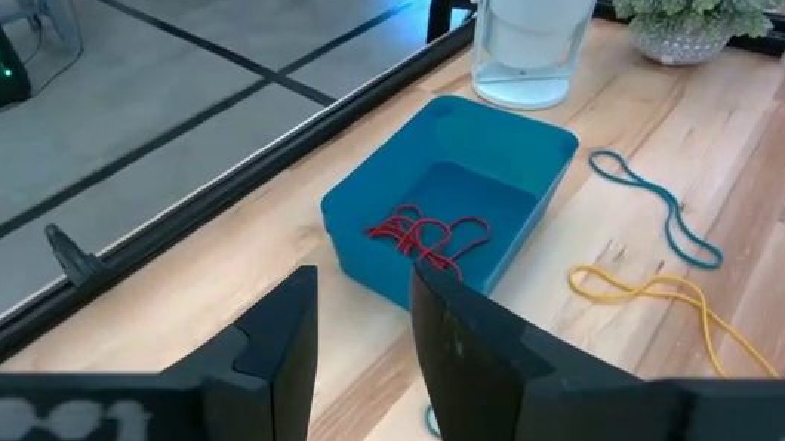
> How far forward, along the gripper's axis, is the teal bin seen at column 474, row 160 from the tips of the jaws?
335 millimetres
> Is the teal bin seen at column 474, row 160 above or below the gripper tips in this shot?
above
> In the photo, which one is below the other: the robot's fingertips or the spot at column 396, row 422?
the spot at column 396, row 422
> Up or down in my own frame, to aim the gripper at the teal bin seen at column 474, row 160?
down
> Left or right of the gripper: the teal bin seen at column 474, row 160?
right
